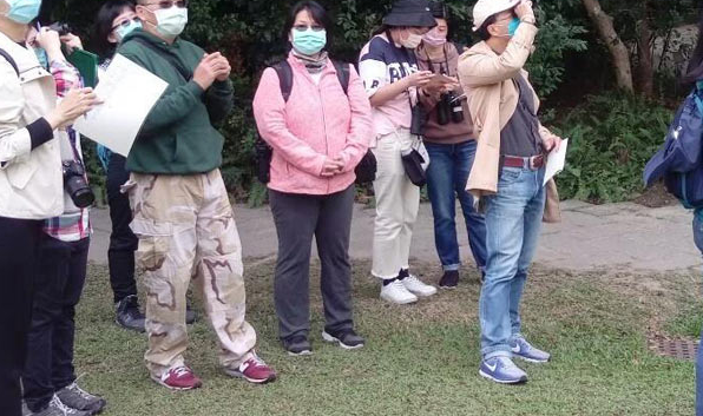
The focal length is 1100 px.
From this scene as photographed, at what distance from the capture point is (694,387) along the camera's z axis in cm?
499

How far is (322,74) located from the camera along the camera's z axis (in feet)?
18.4

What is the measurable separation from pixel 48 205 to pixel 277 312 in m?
1.96

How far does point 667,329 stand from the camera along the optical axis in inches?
234

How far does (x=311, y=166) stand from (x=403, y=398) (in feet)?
4.02

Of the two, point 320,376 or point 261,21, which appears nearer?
point 320,376

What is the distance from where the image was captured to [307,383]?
17.0 feet

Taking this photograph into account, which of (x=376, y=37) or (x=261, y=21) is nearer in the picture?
(x=376, y=37)

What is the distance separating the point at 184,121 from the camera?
5.03 meters

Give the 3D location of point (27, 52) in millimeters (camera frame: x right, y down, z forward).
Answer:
(-1181, -569, 4079)

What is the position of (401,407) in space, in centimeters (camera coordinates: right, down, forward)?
(22, 87, 484)

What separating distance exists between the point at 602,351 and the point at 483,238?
149 centimetres

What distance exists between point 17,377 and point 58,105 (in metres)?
1.00

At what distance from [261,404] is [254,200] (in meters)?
5.11

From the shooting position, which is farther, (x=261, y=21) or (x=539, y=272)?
(x=261, y=21)

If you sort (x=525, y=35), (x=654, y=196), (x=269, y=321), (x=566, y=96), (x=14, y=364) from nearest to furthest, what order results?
(x=14, y=364) < (x=525, y=35) < (x=269, y=321) < (x=654, y=196) < (x=566, y=96)

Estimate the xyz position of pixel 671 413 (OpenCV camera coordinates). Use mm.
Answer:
(1370, 879, 4685)

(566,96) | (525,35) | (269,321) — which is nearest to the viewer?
(525,35)

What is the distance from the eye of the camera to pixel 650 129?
10779 millimetres

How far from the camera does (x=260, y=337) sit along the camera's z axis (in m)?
5.98

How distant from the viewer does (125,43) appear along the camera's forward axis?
5042 mm

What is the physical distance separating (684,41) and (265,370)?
29.8 feet

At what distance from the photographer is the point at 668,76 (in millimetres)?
12883
